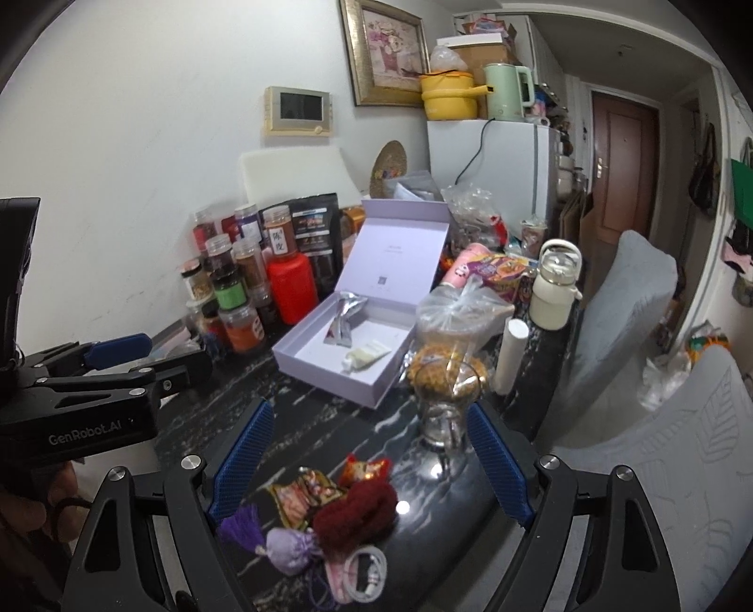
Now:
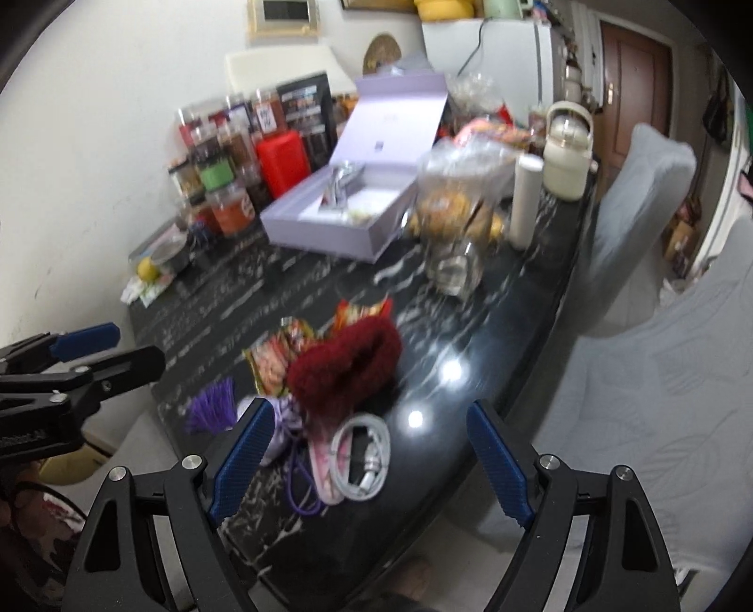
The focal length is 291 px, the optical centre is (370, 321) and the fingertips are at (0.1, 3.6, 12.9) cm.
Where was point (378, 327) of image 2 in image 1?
[382, 493]
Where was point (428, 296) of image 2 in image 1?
[419, 448]
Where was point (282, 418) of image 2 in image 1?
[307, 548]
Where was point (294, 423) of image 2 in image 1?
[316, 551]
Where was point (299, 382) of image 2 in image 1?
[324, 532]
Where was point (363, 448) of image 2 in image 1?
[366, 567]
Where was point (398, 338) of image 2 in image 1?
[395, 493]
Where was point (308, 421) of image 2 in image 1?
[326, 549]
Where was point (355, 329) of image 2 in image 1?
[364, 495]
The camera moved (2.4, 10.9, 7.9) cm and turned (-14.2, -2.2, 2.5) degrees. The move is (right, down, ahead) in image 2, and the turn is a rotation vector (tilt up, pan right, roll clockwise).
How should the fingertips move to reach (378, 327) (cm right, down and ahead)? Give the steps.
Match in image 1: (382, 493)
Lens distortion: too large to triangulate
Depth ≈ 23.9 cm
Right of the camera = (x - centre x) · depth / focal length = (378 - 370) · 23.9 / 291 = 0.7 cm
Down from the camera = (y - centre y) · depth / focal length = (327 - 321) · 23.9 / 291 = 0.5 cm
Offset = (right, down, depth) - fingertips = (0.7, 0.5, 23.9) - (0.1, 3.6, 12.9) = (0.6, -3.1, 11.0) cm
Would closing now pinch that exact spot? no
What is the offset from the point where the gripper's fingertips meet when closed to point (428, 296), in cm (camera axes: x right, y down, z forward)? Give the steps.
Match in image 1: (419, 448)
Lens distortion: too large to triangulate
Depth ≈ 34.4 cm
Right of the camera = (x - centre x) · depth / focal length = (428 - 370) · 34.4 / 291 = 6.9 cm
Down from the camera = (y - centre y) · depth / focal length = (296 - 321) · 34.4 / 291 = -3.0 cm
Offset = (right, down, depth) - fingertips = (6.9, -3.0, 34.4) - (0.1, 3.6, 12.9) = (6.8, -6.6, 21.5) cm
Would closing now pinch that exact spot? no
